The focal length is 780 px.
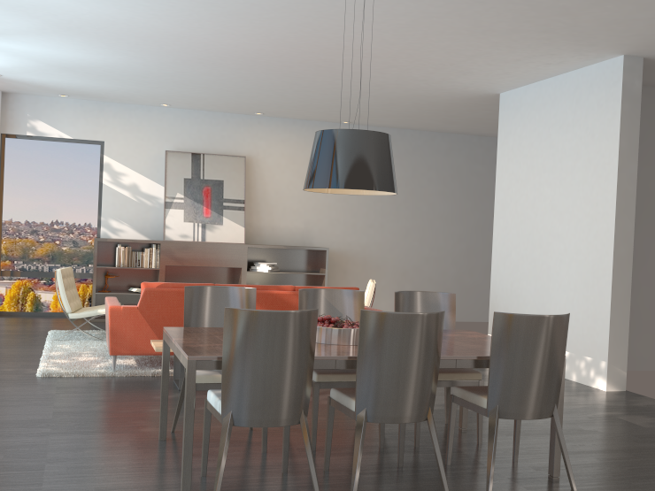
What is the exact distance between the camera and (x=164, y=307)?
6996 mm

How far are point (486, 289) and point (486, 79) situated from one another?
546 centimetres

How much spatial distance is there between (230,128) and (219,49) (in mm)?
4167

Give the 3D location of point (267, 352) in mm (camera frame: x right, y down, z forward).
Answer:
(-286, 513, 3751)

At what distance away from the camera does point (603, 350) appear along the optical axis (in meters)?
7.43

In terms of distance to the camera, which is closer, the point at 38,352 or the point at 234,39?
the point at 234,39

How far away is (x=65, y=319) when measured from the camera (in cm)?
1096

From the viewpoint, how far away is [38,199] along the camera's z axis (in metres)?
11.3

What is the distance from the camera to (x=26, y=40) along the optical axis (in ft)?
25.6

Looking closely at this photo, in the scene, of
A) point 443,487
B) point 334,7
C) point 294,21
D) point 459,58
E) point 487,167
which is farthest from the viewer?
point 487,167

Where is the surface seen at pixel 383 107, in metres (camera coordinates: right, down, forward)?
(0.77, -1.90, 10.84)

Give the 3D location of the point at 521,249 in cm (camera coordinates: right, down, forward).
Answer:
(219, 5, 887)

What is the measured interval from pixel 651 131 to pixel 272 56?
14.0 feet

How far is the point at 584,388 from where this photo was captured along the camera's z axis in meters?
7.45

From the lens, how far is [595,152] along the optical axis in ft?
25.2

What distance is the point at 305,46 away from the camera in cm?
755

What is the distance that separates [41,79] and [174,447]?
21.8ft

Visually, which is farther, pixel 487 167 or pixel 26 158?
pixel 487 167

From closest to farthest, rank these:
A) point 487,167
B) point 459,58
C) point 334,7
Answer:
1. point 334,7
2. point 459,58
3. point 487,167

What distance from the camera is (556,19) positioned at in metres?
6.28

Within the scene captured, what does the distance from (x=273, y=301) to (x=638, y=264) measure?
4.19 m

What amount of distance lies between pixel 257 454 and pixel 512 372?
5.27ft

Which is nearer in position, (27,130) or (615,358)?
(615,358)
